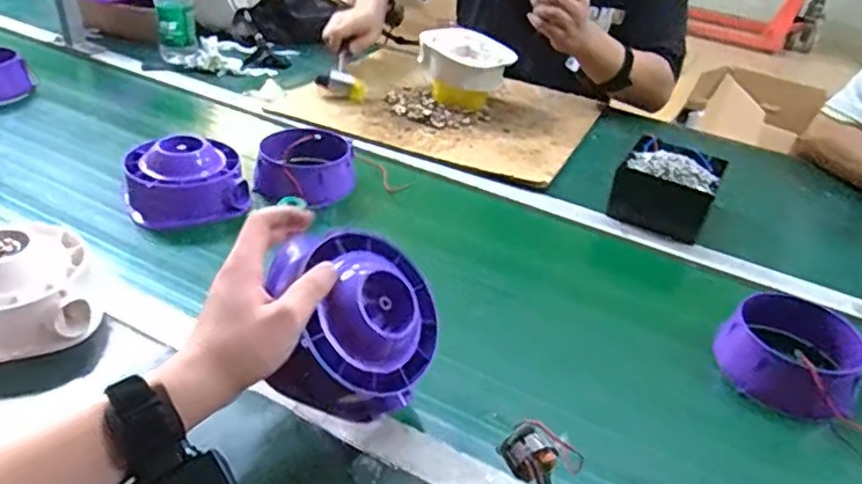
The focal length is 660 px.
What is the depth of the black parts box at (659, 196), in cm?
84.3
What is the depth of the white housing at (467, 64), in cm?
108.2
